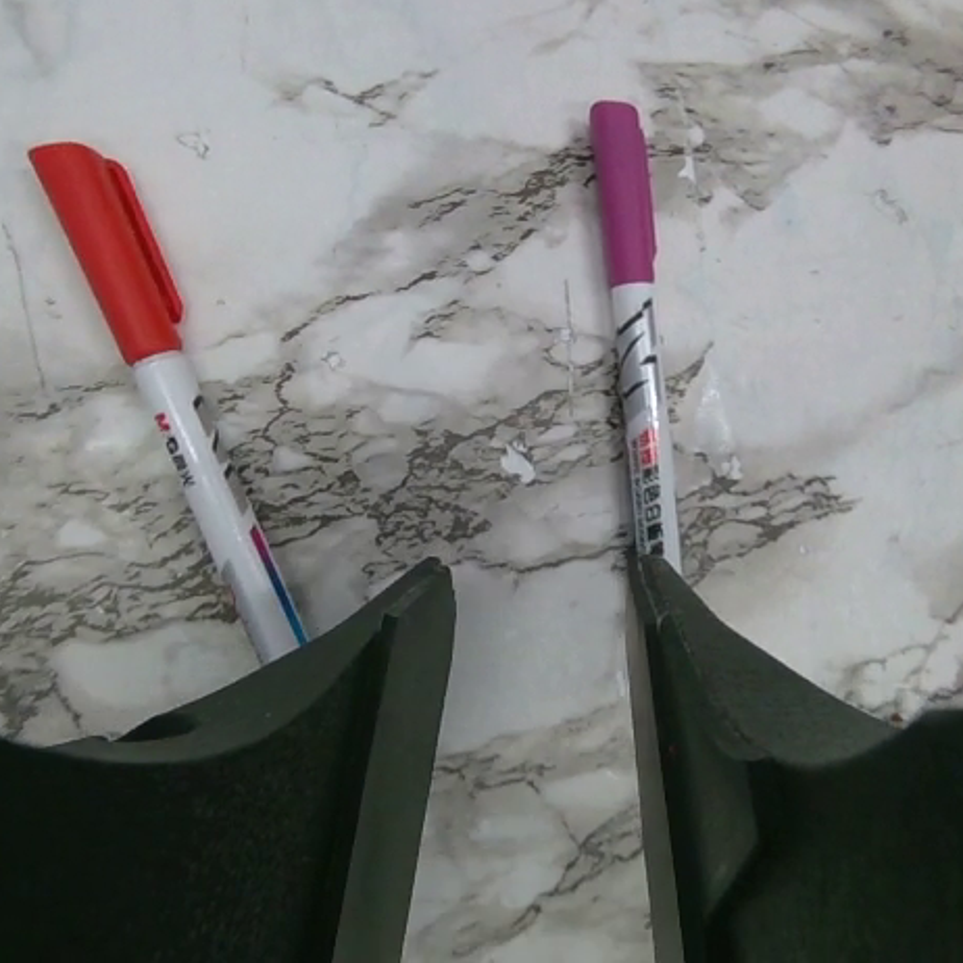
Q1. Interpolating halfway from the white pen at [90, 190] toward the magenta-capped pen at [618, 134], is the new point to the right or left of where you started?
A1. Right.

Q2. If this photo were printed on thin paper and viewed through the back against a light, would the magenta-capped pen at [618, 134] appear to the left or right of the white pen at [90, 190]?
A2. Left.

